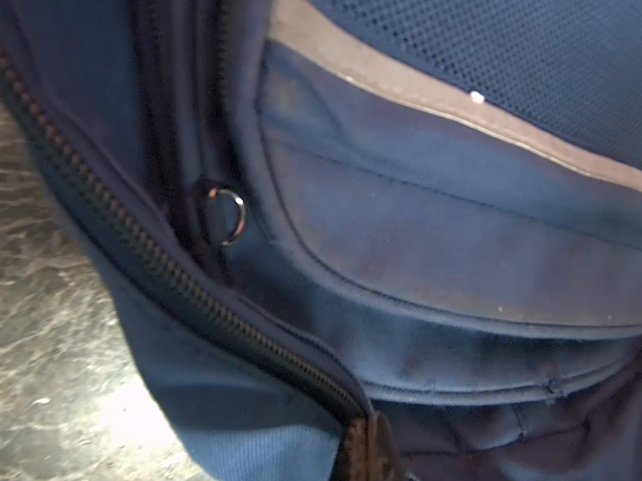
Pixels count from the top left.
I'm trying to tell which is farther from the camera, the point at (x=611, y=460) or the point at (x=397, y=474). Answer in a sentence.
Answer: Between the point at (x=397, y=474) and the point at (x=611, y=460), the one that lies farther from the camera is the point at (x=611, y=460).
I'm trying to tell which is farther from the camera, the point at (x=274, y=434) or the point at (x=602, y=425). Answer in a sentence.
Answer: Between the point at (x=602, y=425) and the point at (x=274, y=434), the one that lies farther from the camera is the point at (x=602, y=425).
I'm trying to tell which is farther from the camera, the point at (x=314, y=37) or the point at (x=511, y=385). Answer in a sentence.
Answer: Between the point at (x=511, y=385) and the point at (x=314, y=37), the one that lies farther from the camera is the point at (x=511, y=385).
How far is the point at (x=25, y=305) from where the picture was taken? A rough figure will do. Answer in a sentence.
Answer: The range from the camera to the point at (x=25, y=305) is 128 millimetres.
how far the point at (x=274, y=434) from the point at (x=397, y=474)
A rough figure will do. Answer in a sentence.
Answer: distance from the point at (x=274, y=434) to the point at (x=397, y=474) is roughly 40 millimetres
